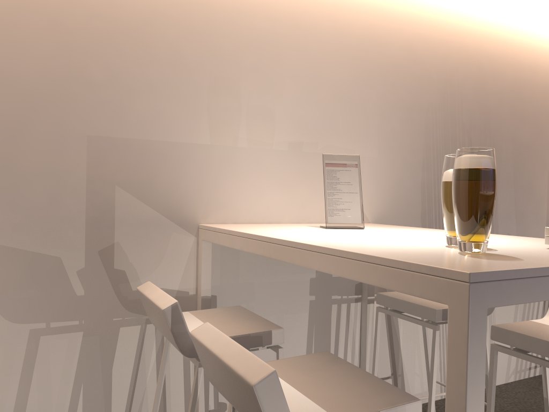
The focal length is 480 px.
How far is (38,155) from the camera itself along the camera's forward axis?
6.13 feet

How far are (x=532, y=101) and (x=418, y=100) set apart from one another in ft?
3.47

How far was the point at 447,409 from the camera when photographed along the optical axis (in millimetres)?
896

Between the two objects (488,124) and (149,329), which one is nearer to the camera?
(149,329)

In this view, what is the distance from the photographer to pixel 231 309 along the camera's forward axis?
1.98 m

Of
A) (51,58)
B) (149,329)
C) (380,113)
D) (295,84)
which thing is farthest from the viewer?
(380,113)

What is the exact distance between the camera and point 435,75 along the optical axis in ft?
9.35

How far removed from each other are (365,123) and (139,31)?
126cm

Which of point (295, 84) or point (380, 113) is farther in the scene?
point (380, 113)

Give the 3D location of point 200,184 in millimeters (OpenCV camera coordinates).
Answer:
(-341, -97, 2180)

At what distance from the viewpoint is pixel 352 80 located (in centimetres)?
257

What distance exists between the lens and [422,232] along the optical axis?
6.40 ft

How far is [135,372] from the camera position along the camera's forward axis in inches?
81.3

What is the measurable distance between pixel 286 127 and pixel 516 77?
1.82m

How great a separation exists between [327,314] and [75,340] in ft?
4.07

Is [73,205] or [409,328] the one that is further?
[409,328]

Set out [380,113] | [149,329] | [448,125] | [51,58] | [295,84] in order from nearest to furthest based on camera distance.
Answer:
[51,58]
[149,329]
[295,84]
[380,113]
[448,125]

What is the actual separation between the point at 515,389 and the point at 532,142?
1662 mm

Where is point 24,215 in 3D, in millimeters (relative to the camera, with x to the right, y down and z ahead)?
(-971, 39, 1850)

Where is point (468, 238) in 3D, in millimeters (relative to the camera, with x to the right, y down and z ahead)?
(478, 81, 1172)

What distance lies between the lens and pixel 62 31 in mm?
1896

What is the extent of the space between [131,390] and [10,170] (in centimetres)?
104

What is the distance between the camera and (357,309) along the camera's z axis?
2621mm
